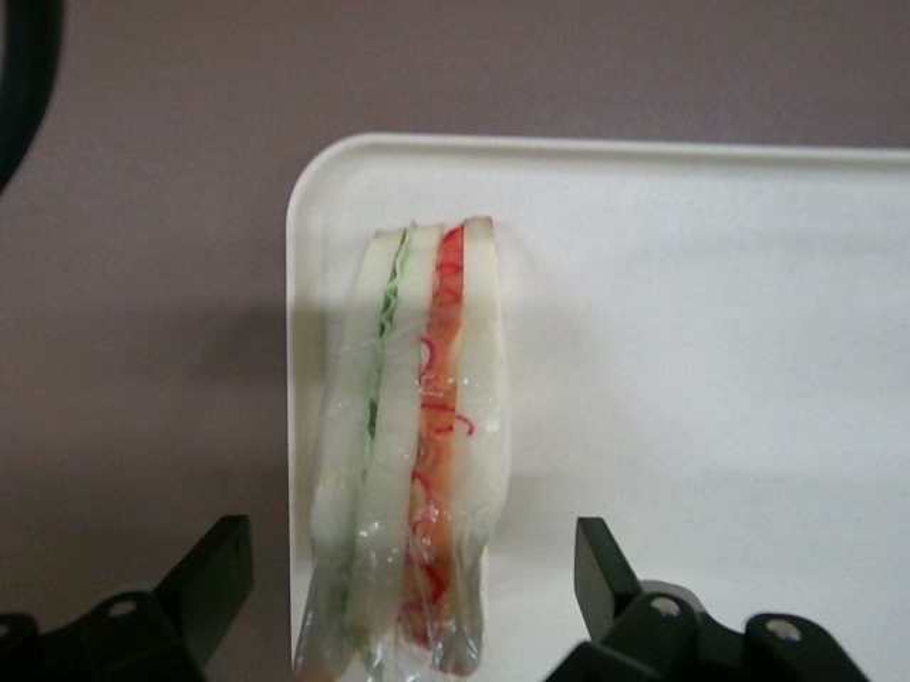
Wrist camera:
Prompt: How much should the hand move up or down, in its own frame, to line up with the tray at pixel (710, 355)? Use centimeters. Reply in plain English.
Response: The TCP, moving up or down in gripper coordinates to center on the tray at pixel (710, 355), needs to go 4.1 centimeters up.

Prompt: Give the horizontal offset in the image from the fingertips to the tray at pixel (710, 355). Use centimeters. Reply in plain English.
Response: The arm's lateral step to align the jaws with the tray at pixel (710, 355) is 10.9 centimeters to the right.

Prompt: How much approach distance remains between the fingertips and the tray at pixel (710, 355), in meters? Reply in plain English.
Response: The along-axis distance from the fingertips to the tray at pixel (710, 355) works out to 0.055 meters.

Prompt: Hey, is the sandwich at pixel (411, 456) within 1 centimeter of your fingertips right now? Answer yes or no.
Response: no

